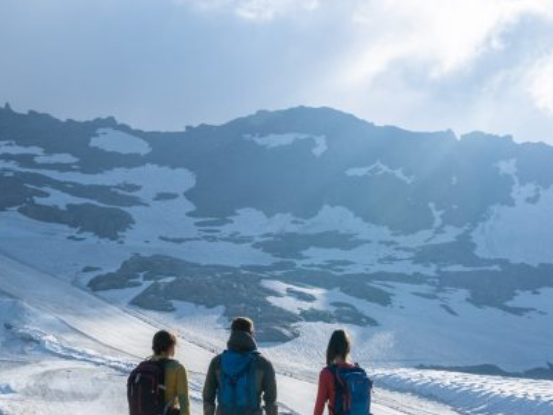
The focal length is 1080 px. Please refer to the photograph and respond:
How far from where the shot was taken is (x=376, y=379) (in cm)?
7312

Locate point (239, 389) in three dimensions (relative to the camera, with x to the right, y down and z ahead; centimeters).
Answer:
(-36, 183, 1094)

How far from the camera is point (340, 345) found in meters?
11.1

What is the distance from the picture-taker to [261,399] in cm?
1102

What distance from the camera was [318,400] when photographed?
11169 millimetres

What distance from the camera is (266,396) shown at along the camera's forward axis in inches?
431

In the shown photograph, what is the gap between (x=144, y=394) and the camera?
11.2 meters

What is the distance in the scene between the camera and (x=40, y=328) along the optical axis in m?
67.9

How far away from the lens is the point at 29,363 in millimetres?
58835

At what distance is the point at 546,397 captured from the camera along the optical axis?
6291 cm
